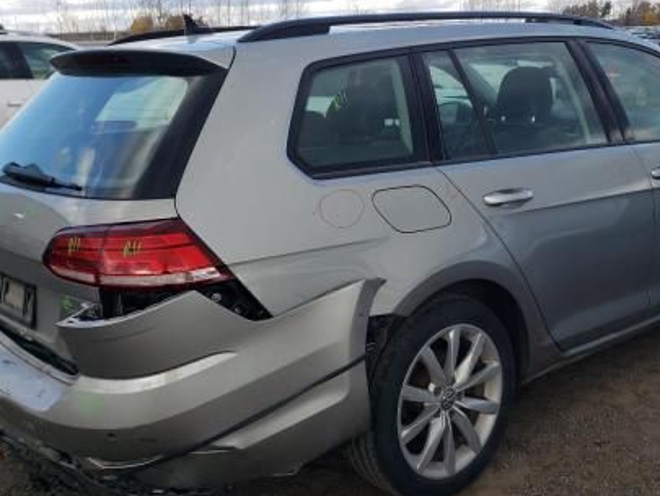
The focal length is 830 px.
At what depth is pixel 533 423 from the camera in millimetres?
3514

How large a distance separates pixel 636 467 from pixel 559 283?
2.50 feet

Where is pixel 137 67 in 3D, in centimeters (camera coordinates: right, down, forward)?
(-61, -58, 271)

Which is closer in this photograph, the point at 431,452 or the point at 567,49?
the point at 431,452

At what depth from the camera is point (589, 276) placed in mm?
3317

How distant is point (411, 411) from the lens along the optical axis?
9.42 feet

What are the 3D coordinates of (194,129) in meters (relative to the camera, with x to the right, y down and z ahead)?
(-0.38, -0.34, 2.40)

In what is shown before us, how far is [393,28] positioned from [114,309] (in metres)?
1.45

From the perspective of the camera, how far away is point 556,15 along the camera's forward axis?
12.0 ft

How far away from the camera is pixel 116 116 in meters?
2.63

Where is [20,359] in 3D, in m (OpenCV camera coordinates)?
(-0.95, 0.35, 2.64)

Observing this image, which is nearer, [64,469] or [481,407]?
[64,469]

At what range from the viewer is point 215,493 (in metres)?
2.44

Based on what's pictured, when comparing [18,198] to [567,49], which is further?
[567,49]

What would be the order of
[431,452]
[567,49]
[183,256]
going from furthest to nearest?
1. [567,49]
2. [431,452]
3. [183,256]

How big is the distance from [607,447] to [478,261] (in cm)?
106

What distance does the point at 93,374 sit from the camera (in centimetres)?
232

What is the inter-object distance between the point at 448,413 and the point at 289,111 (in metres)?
1.19

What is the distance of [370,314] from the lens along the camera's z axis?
2.57m

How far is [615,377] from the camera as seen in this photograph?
12.8 ft

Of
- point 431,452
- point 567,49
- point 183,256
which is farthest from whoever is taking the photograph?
point 567,49

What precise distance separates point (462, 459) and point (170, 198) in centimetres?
146

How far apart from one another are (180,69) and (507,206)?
4.07ft
